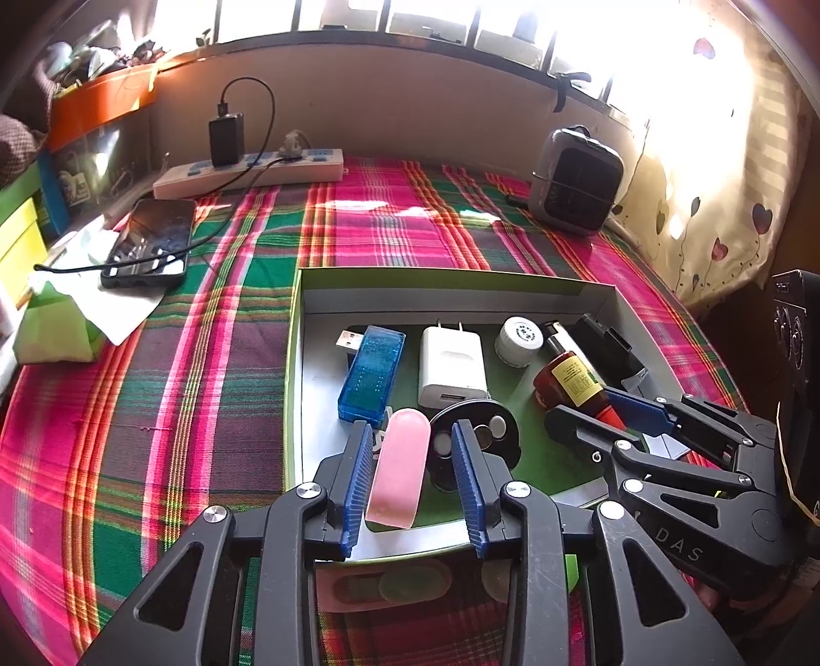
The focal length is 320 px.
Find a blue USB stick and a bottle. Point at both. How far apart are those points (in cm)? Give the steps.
Blue USB stick: at (365, 392), depth ≈ 14.3 cm
Bottle: at (565, 380), depth ≈ 15.1 cm
Gap in the image plane ≈ 10.2 cm
Depth gap = 15.1 - 14.3 = 0.8 cm
Distance = √(gap in the image plane² + depth gap²) = √(10.2² + 0.8²) = 10.2 cm
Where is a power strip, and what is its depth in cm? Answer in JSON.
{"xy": [323, 165], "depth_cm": 31.7}
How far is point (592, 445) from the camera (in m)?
0.119
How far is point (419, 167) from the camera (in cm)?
42.1
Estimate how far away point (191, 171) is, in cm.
28.5
